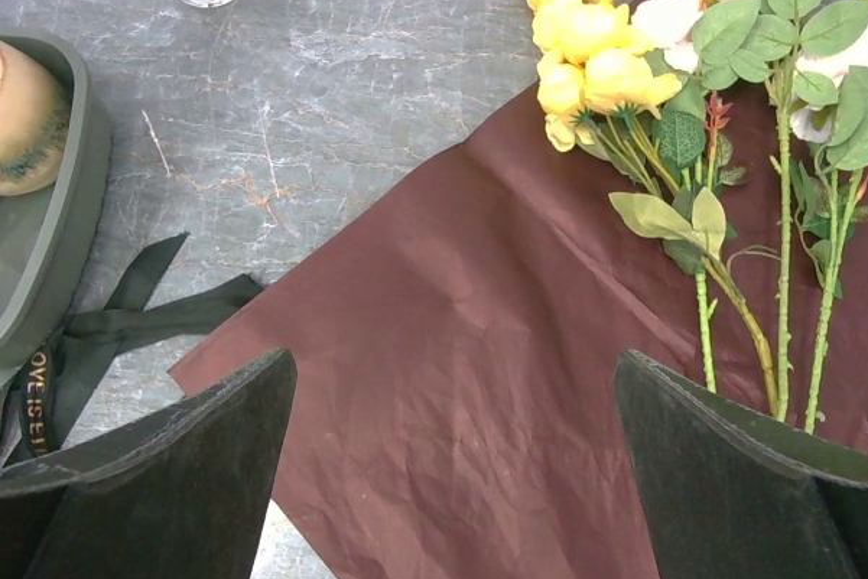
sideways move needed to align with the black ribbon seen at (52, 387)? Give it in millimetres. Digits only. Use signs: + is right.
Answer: -271
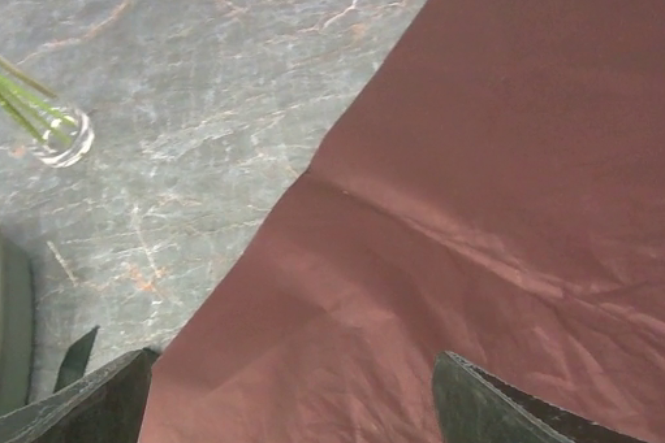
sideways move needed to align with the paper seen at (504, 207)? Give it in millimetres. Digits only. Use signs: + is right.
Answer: 158
